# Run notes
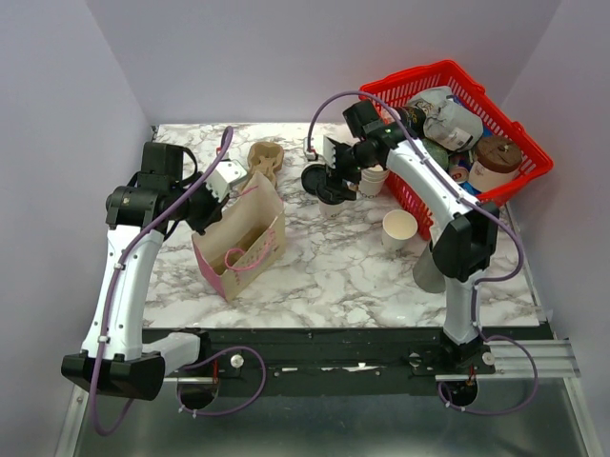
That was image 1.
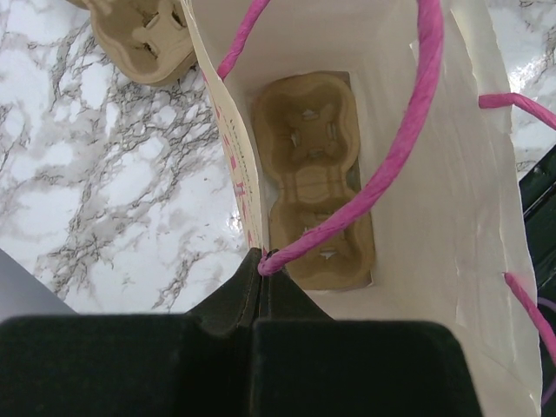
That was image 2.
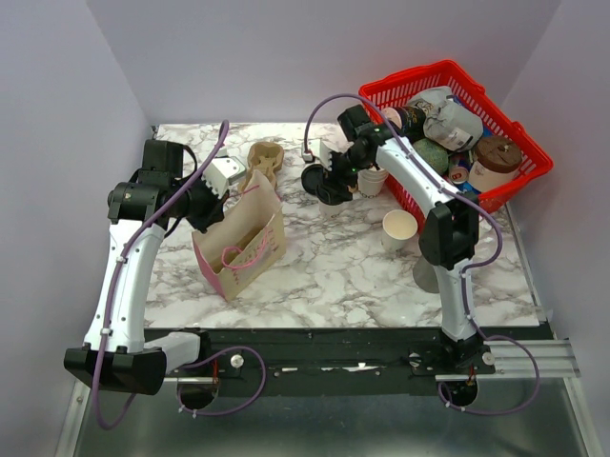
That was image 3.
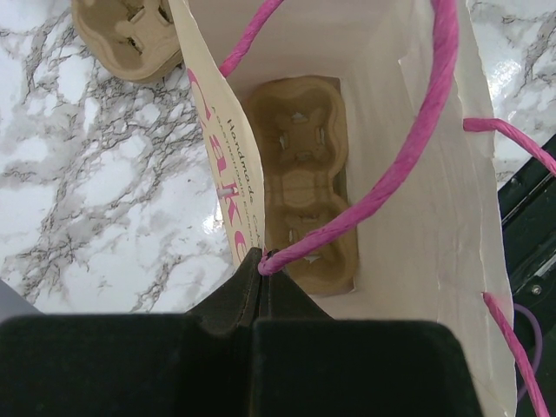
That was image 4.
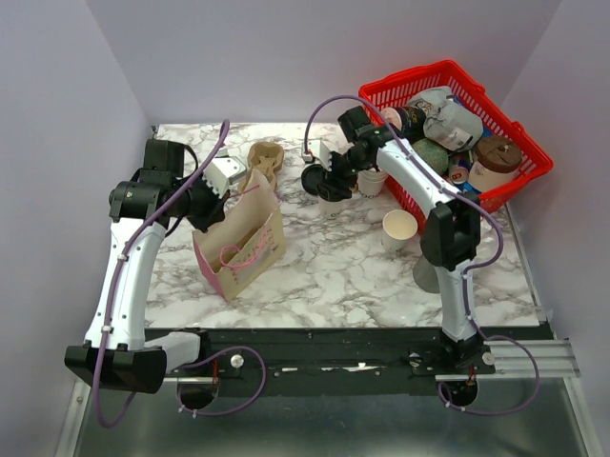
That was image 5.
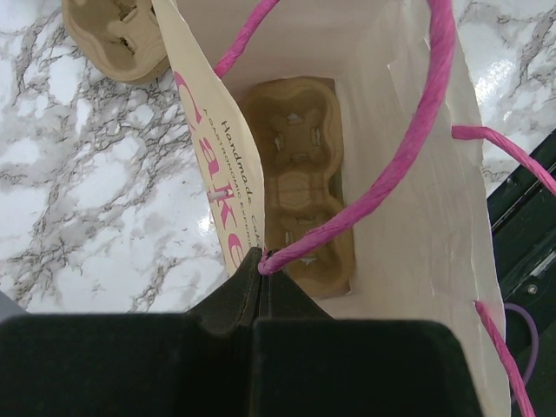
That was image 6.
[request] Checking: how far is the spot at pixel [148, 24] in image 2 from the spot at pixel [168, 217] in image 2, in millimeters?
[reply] It comes to 221 millimetres.
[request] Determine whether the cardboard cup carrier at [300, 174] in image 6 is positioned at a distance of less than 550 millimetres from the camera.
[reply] Yes.
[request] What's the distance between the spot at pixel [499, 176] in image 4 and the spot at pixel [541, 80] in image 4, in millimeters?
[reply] About 109 millimetres apart.
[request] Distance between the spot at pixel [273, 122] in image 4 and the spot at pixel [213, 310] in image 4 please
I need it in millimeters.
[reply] Close to 272 millimetres.
